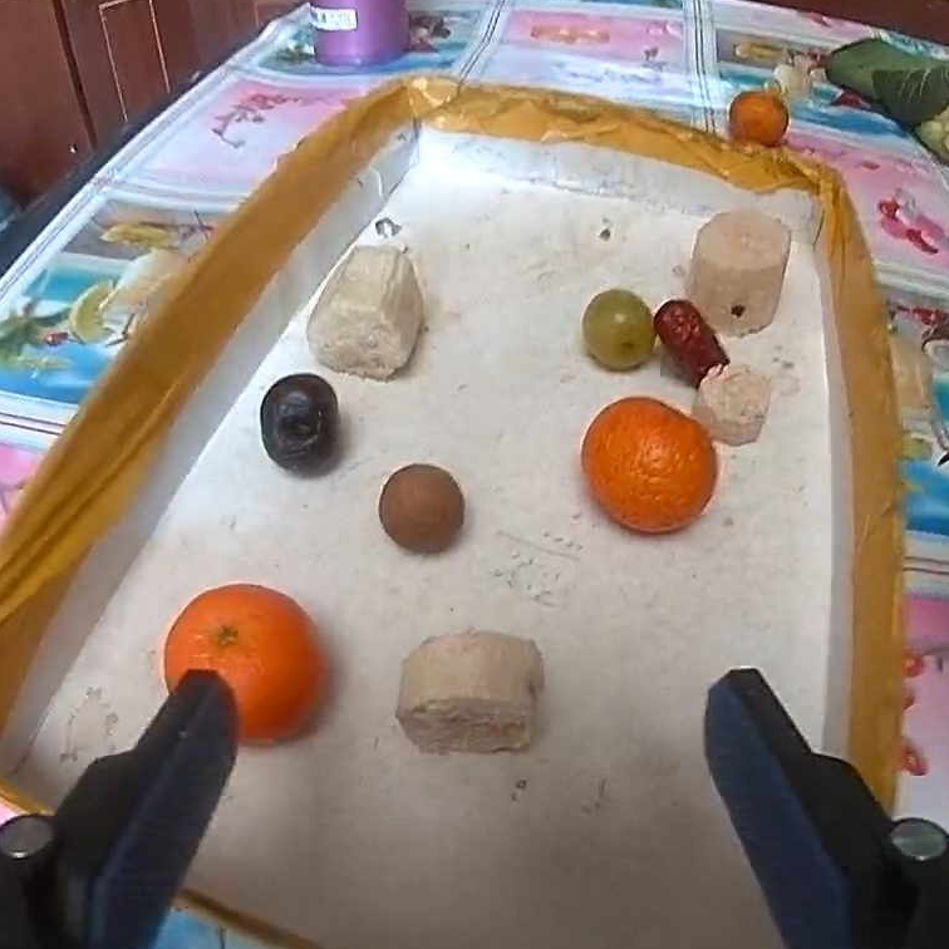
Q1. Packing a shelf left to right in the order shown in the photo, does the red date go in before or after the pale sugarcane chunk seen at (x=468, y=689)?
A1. after

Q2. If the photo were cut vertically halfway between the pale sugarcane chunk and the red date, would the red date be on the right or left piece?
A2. right

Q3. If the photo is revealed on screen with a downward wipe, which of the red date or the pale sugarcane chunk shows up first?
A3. the red date

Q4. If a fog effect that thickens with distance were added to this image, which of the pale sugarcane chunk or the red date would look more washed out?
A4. the red date

